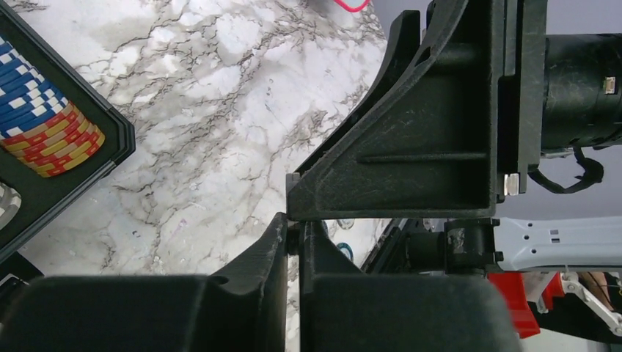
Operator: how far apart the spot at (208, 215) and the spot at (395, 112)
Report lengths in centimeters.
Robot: 21.5 centimeters
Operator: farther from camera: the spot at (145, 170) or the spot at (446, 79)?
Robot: the spot at (145, 170)
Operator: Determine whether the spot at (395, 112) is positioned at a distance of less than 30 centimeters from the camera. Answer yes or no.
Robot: yes
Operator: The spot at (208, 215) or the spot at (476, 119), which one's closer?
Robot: the spot at (476, 119)
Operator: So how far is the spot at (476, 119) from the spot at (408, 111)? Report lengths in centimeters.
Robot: 2.7 centimeters
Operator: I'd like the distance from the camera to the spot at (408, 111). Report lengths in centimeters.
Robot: 12.3 centimeters
